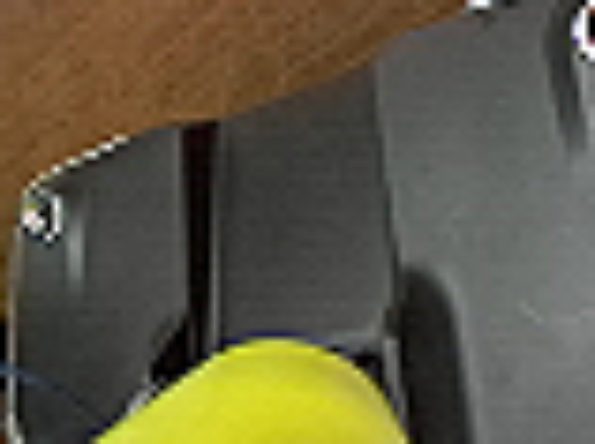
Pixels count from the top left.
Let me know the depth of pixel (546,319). 42.3 centimeters
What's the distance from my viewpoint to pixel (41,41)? 104.7 centimeters
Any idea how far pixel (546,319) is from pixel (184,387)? 33.7 centimeters
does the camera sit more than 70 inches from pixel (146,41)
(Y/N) N
